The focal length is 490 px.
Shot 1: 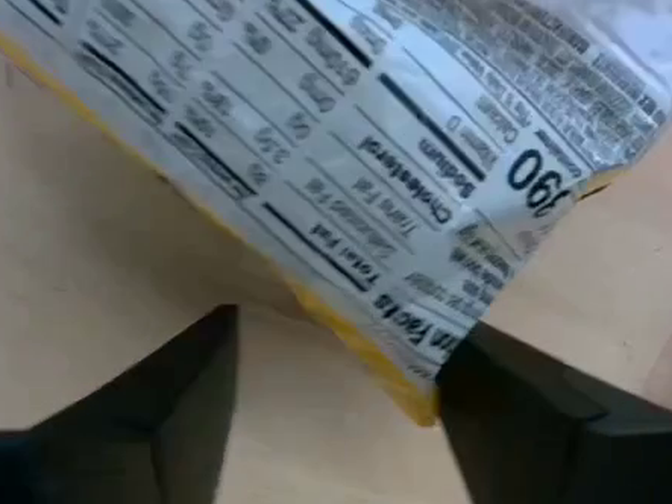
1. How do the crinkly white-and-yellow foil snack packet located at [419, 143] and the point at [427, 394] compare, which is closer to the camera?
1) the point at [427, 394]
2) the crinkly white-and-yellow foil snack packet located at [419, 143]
2) the crinkly white-and-yellow foil snack packet located at [419, 143]
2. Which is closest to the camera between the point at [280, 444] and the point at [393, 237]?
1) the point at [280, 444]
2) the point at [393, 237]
2) the point at [393, 237]
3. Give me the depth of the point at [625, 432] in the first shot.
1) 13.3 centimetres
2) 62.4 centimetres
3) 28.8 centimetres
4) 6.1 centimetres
4) 6.1 centimetres
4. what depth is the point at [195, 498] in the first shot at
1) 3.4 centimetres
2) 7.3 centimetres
2) 7.3 centimetres
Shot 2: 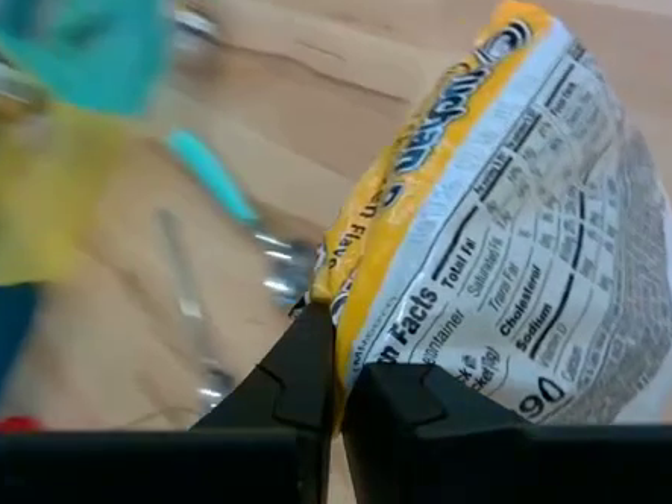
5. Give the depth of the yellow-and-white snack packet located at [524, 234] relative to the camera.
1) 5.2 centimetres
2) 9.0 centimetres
2) 9.0 centimetres
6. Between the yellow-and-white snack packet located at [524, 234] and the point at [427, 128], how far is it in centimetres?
2.6 centimetres
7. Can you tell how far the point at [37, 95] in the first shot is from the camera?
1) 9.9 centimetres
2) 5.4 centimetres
1) 9.9 centimetres
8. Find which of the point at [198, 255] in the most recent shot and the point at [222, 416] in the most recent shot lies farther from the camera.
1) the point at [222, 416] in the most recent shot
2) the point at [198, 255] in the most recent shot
2) the point at [198, 255] in the most recent shot
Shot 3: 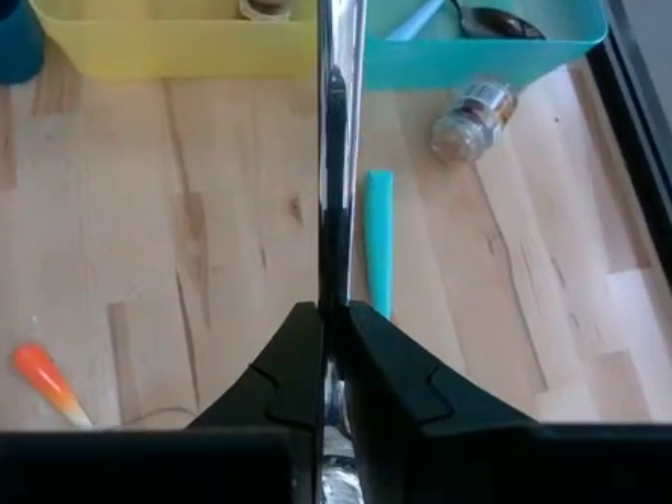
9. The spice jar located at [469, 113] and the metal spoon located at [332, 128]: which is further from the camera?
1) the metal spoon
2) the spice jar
2) the spice jar
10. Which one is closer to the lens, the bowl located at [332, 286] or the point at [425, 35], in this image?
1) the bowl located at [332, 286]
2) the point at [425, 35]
1) the bowl located at [332, 286]
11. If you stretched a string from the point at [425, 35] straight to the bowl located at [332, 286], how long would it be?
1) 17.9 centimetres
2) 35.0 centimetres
2) 35.0 centimetres
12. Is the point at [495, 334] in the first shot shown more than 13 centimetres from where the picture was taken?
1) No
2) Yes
1) No
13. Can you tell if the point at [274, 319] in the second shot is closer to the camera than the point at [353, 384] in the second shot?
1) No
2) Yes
1) No
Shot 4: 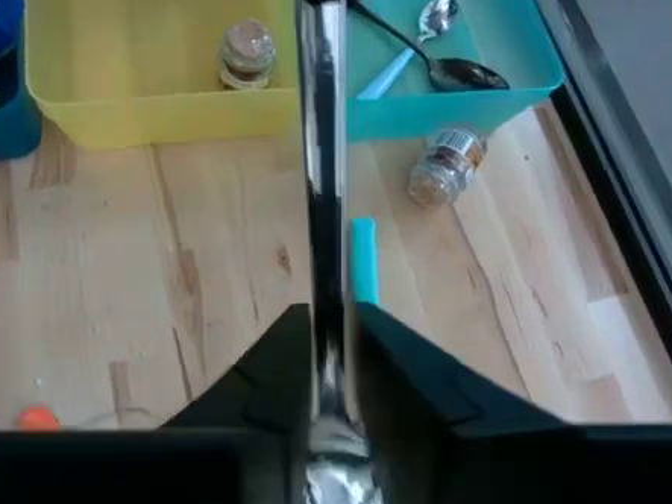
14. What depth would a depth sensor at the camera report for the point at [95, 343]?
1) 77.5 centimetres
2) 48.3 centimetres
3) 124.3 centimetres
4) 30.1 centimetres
4) 30.1 centimetres
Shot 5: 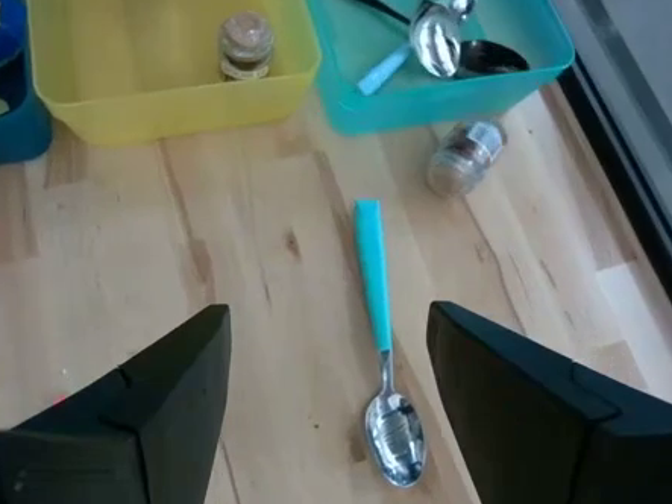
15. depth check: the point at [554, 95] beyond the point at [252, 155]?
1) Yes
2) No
1) Yes
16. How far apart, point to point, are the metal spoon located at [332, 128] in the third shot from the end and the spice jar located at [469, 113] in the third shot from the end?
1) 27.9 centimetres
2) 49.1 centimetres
1) 27.9 centimetres
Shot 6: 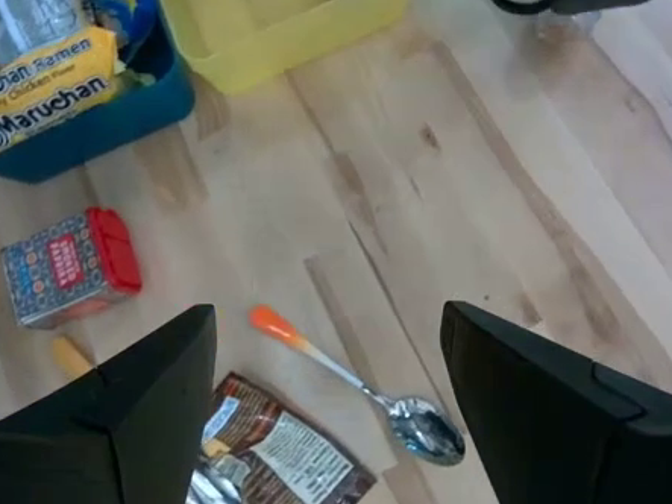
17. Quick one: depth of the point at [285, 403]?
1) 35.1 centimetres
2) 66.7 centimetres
1) 35.1 centimetres
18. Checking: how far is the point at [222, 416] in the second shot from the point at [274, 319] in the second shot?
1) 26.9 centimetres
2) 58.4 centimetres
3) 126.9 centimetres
1) 26.9 centimetres
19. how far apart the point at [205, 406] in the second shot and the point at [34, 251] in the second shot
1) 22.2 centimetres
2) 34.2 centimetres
1) 22.2 centimetres
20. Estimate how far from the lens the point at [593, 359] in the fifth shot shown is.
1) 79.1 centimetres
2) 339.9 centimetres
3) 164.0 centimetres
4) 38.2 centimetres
4) 38.2 centimetres
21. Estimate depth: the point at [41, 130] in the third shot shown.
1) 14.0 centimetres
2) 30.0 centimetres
2) 30.0 centimetres
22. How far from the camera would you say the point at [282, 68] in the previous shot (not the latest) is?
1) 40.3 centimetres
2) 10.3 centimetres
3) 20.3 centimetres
1) 40.3 centimetres
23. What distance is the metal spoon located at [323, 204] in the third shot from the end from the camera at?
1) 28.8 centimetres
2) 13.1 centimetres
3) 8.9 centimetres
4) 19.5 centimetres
3) 8.9 centimetres
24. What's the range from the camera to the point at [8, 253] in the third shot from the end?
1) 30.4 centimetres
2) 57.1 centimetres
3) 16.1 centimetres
1) 30.4 centimetres
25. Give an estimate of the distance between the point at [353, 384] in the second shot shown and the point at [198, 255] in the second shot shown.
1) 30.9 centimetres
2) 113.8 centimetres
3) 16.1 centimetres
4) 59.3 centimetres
1) 30.9 centimetres
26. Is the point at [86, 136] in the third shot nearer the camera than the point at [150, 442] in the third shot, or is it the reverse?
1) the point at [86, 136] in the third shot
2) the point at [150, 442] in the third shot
2) the point at [150, 442] in the third shot
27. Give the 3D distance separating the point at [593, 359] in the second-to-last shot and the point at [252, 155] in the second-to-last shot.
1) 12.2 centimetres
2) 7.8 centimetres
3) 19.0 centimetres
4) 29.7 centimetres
4) 29.7 centimetres
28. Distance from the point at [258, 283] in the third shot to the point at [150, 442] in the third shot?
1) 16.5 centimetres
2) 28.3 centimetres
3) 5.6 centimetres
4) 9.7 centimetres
2) 28.3 centimetres
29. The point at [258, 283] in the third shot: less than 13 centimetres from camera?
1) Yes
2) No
2) No
